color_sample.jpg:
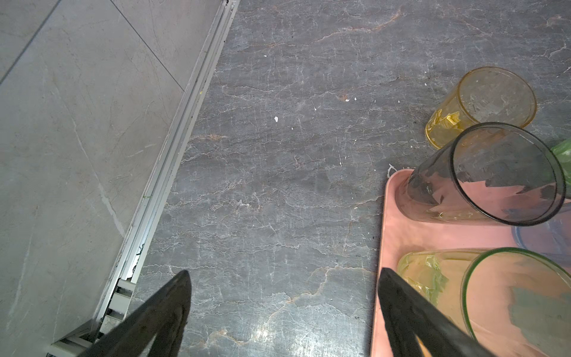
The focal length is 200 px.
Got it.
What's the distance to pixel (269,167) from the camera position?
0.333 m.
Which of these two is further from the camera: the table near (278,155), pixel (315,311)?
The table near (278,155).
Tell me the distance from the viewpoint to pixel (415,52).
0.370 m.
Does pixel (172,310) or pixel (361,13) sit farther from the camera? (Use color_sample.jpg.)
Pixel (361,13).
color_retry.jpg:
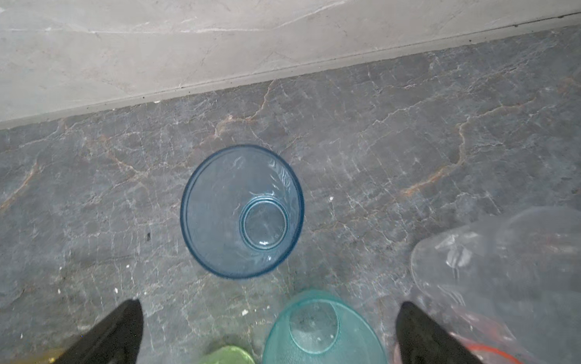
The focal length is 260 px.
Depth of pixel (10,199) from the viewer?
0.320 m.
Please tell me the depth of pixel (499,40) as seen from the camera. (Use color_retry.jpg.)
0.350 m.
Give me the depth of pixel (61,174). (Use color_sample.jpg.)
0.260 m.
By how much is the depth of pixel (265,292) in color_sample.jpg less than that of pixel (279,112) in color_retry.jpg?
0.055 m.
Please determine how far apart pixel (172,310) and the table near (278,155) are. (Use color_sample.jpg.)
0.272 m.
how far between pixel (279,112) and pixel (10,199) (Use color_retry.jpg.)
0.376 m.
